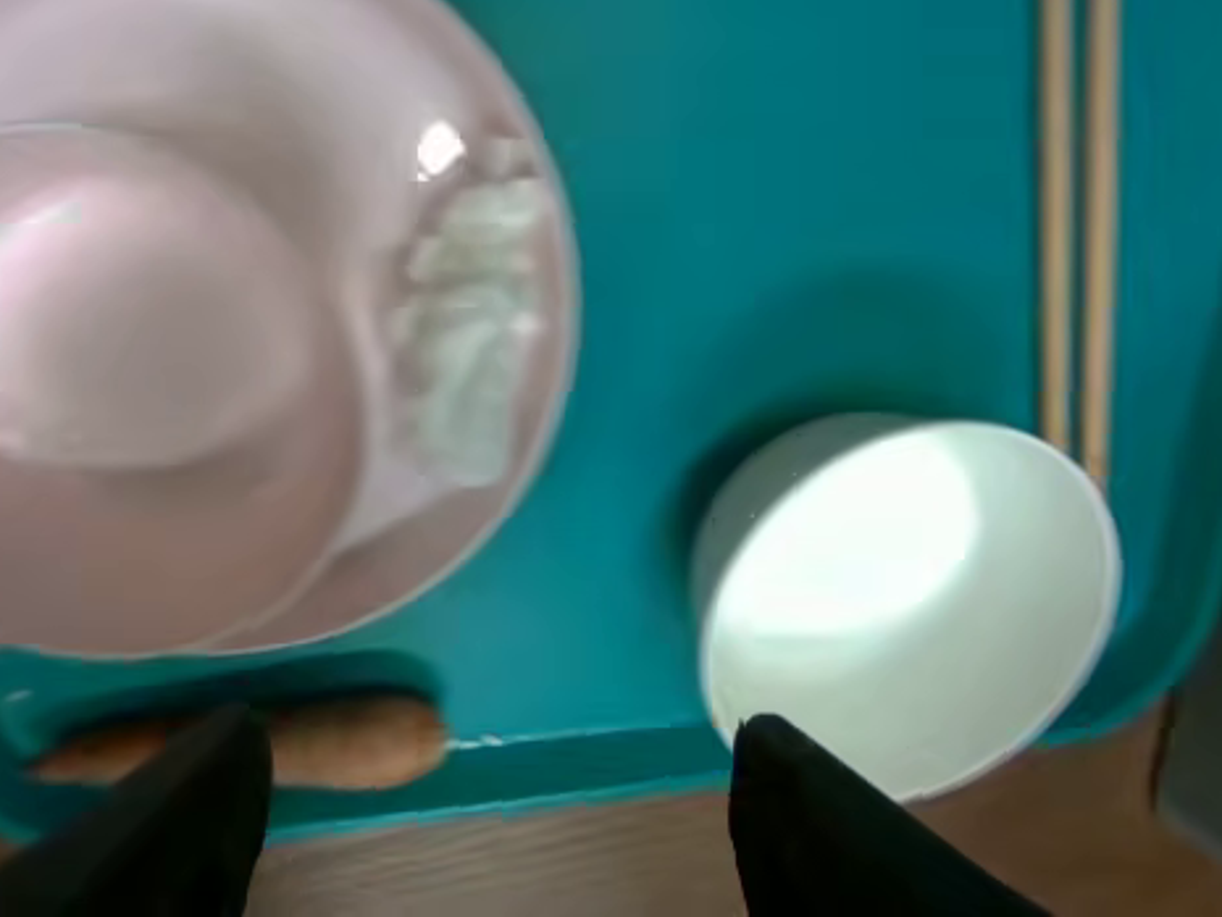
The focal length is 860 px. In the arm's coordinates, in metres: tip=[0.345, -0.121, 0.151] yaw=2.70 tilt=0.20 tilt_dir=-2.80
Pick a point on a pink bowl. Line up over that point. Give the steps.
Pink bowl: at (56, 313)
Going straight down, the gripper lands at: (427, 421)
Offset right in the image ~ -0.092 m
Offset up in the image ~ 0.026 m
Image right, in the arm's axes = (cos(yaw), sin(yaw)) = (cos(2.70), sin(2.70)) = (-0.904, 0.427)
Image up, in the arm's axes = (-sin(yaw), cos(yaw)) = (-0.427, -0.904)
Move = offset right * image right + offset up * image up = -0.092 * (-0.904, 0.427) + 0.026 * (-0.427, -0.904) = (0.072, -0.063) m
New position = tip + move = (0.345, -0.121) + (0.072, -0.063) = (0.417, -0.184) m
Distance to move = sqrt(0.072**2 + (-0.063)**2) = 0.096 m
Lined up before the move (within 0.02 m)? 0.096 >= 0.02, so no
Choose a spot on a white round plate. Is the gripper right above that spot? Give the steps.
White round plate: at (479, 153)
Going straight down, the gripper lands at: (427, 421)
Offset right in the image ~ 0.014 m
Offset up in the image ~ 0.065 m
Image right, in the arm's axes = (cos(yaw), sin(yaw)) = (cos(2.70), sin(2.70)) = (-0.904, 0.427)
Image up, in the arm's axes = (-sin(yaw), cos(yaw)) = (-0.427, -0.904)
Move = offset right * image right + offset up * image up = 0.014 * (-0.904, 0.427) + 0.065 * (-0.427, -0.904) = (-0.040, -0.053) m
New position = tip + move = (0.345, -0.121) + (-0.040, -0.053) = (0.305, -0.174) m
Distance to move = sqrt((-0.040)**2 + (-0.053)**2) = 0.066 m
Lined up (within 0.02 m)? 0.066 >= 0.02, so no
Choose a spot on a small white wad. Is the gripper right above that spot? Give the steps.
Small white wad: at (461, 327)
Going straight down, the gripper lands at: (427, 421)
Offset right in the image ~ 0.009 m
Offset up in the image ~ 0.024 m
Image right, in the arm's axes = (cos(yaw), sin(yaw)) = (cos(2.70), sin(2.70)) = (-0.904, 0.427)
Image up, in the arm's axes = (-sin(yaw), cos(yaw)) = (-0.427, -0.904)
Move = offset right * image right + offset up * image up = 0.009 * (-0.904, 0.427) + 0.024 * (-0.427, -0.904) = (-0.018, -0.018) m
New position = tip + move = (0.345, -0.121) + (-0.018, -0.018) = (0.327, -0.139) m
Distance to move = sqrt((-0.018)**2 + (-0.018)**2) = 0.025 m
Lined up (within 0.02 m)? 0.025 >= 0.02, so no
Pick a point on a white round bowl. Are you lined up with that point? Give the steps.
White round bowl: at (910, 603)
Going straight down, the gripper lands at: (427, 421)
Offset right in the image ~ 0.155 m
Offset up in the image ~ -0.071 m
Image right, in the arm's axes = (cos(yaw), sin(yaw)) = (cos(2.70), sin(2.70)) = (-0.904, 0.427)
Image up, in the arm's axes = (-sin(yaw), cos(yaw)) = (-0.427, -0.904)
Move = offset right * image right + offset up * image up = 0.155 * (-0.904, 0.427) + (-0.071) * (-0.427, -0.904) = (-0.110, 0.130) m
New position = tip + move = (0.345, -0.121) + (-0.110, 0.130) = (0.235, 0.009) m
Distance to move = sqrt((-0.110)**2 + 0.130**2) = 0.170 m
Lined up (within 0.02 m)? 0.170 >= 0.02, so no
